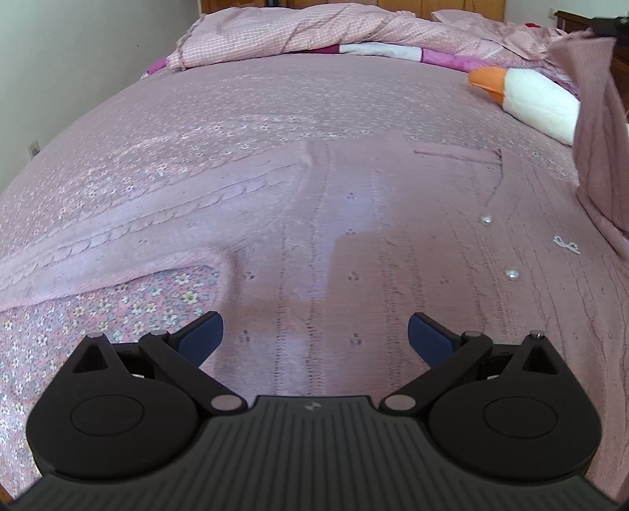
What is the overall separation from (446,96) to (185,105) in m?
0.554

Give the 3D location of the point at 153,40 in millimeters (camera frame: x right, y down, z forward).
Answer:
(-1467, -1909, 1866)

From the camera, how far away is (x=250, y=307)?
0.211m

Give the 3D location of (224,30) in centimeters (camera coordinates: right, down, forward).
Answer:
(-32.1, -77.6, 79.2)

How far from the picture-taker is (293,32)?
31.24 inches

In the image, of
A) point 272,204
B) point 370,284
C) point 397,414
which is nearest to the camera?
point 397,414

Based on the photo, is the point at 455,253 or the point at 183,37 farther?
the point at 183,37

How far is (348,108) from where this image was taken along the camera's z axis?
1.481ft

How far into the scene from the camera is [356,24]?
0.790 m

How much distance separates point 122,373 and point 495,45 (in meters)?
1.379

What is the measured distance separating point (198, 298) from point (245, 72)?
2.268ft

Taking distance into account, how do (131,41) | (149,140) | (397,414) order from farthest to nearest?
1. (131,41)
2. (149,140)
3. (397,414)

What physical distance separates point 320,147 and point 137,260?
24.9 centimetres

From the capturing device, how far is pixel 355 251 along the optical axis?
0.813 ft

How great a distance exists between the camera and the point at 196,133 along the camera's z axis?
1.305ft

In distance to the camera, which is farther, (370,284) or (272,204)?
(272,204)

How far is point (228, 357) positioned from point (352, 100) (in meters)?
0.473

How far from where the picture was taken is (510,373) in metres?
0.063

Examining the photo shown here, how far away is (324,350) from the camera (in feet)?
0.624

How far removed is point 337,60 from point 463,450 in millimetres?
940

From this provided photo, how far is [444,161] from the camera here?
0.345 metres

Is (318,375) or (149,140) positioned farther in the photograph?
(149,140)

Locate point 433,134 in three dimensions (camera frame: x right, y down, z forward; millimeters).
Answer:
(174, -174, 390)
